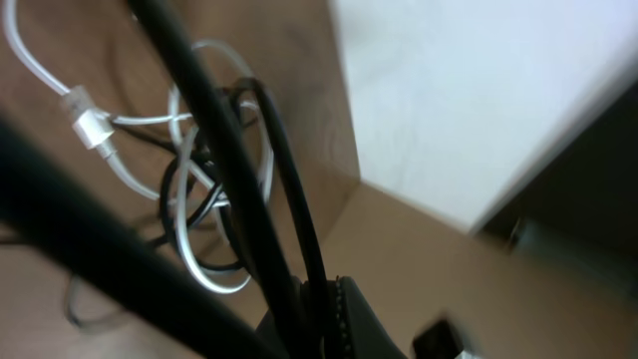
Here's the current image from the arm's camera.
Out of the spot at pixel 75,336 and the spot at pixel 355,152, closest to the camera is the spot at pixel 75,336.
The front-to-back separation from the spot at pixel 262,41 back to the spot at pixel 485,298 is 45.6 centimetres.
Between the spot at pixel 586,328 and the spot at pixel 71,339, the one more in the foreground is the spot at pixel 71,339.
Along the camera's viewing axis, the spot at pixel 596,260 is 82.7 centimetres out.
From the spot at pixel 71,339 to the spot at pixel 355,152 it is 69.9 centimetres.
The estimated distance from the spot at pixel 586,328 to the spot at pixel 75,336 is 101.4 centimetres.
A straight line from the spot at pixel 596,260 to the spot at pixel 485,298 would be 29.8 centimetres long.
